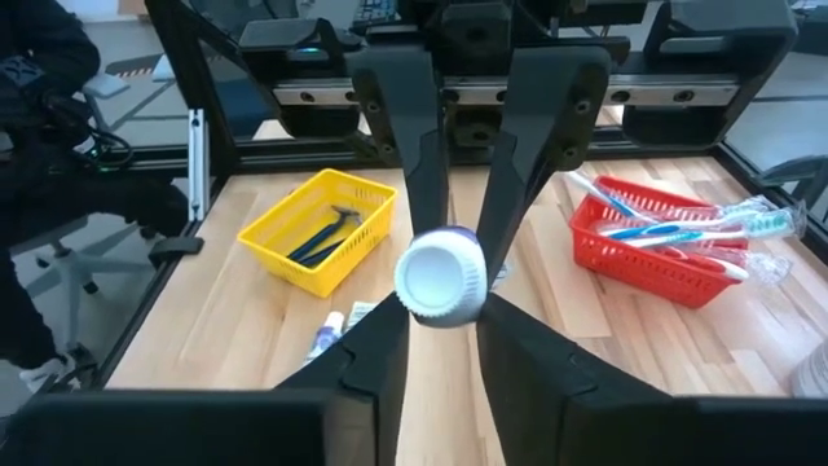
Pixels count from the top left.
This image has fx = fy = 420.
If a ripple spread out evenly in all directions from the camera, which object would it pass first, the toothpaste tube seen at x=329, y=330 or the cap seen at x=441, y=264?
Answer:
The cap
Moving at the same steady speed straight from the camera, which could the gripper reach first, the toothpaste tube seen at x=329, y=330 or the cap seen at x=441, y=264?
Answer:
The cap
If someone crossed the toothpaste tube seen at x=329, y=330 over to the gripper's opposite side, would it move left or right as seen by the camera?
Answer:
Right
